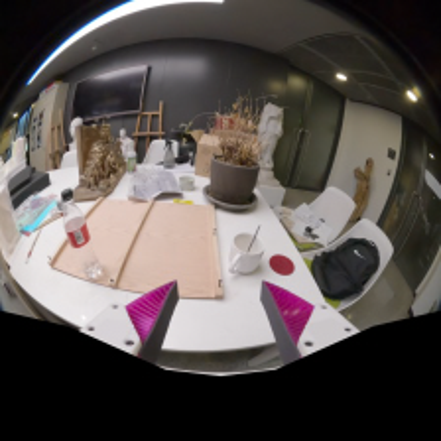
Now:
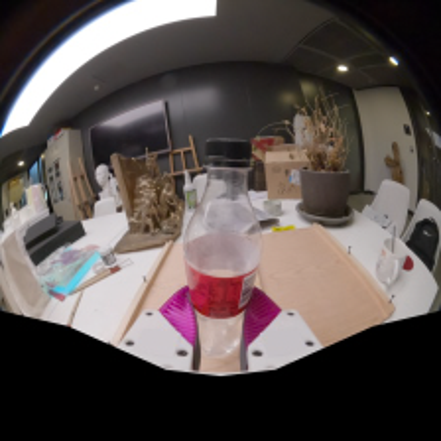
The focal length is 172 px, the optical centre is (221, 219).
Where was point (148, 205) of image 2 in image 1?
[93, 168]
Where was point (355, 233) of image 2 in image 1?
[244, 221]
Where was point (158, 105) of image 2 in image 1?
[141, 69]
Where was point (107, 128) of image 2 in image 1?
[91, 84]
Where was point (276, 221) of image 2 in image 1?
[180, 195]
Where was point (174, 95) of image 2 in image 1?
[159, 61]
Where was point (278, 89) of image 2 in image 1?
[262, 76]
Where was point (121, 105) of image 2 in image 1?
[110, 64]
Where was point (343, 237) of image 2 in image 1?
[228, 221]
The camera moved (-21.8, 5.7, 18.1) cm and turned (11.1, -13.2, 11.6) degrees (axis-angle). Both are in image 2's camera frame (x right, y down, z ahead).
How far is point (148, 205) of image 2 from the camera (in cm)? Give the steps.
Same point in image 1: (93, 168)
Lens distortion: too large to triangulate
Estimated depth ≈ 62.4 cm
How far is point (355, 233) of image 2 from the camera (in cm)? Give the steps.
Same point in image 1: (244, 221)
Lens distortion: too large to triangulate
Estimated depth ≈ 47.3 cm
